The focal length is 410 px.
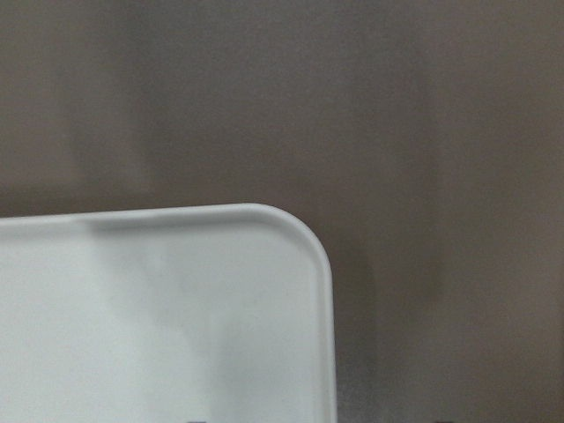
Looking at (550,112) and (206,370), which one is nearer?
(550,112)

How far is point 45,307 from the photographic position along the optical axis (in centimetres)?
18.4

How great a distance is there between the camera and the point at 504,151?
17.2 cm

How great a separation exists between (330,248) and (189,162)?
7.2 cm

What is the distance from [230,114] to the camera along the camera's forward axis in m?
0.171

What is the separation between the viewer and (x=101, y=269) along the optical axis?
18.1 cm

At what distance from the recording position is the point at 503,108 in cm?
16.9

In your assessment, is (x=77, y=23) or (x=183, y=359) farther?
(x=183, y=359)

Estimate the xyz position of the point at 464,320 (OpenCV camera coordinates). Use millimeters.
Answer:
(83, 50, 186)

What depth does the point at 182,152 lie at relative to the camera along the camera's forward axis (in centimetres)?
17.4

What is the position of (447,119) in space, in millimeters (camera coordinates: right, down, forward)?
(68, -38, 170)

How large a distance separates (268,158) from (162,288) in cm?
7.5

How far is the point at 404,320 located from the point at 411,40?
0.121 metres

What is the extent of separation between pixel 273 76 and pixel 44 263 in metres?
0.129

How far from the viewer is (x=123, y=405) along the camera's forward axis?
19.2cm

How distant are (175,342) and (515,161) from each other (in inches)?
6.66

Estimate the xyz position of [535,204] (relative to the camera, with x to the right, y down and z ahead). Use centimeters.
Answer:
(10.9, -0.3, 17.6)

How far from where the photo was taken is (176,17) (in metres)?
0.164

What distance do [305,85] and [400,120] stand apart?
0.042 meters

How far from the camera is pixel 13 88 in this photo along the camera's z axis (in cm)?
17.1

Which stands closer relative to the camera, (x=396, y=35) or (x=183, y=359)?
(x=396, y=35)
